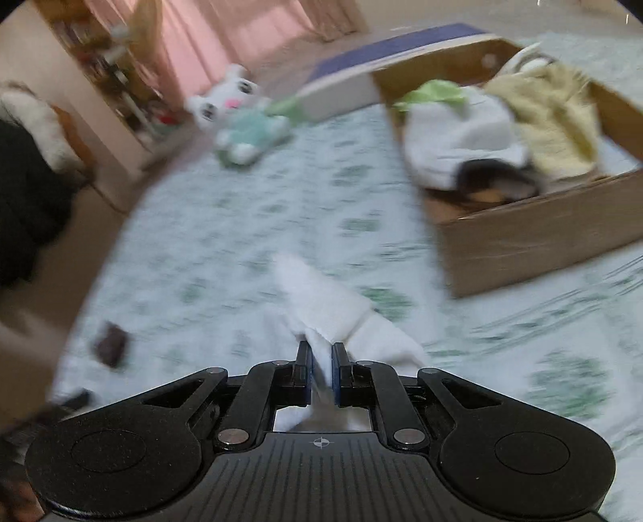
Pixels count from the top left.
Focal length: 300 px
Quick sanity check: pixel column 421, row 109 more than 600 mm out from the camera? Nope.
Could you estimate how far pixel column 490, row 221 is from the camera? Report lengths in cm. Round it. Approximately 12 cm.
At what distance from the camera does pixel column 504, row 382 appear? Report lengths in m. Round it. About 0.13 m.
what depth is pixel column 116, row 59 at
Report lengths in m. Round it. Somewhere near 1.00 m.
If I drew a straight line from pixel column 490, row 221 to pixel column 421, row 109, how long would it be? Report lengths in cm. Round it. My estimate is 21 cm.
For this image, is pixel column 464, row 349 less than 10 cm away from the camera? Nope.
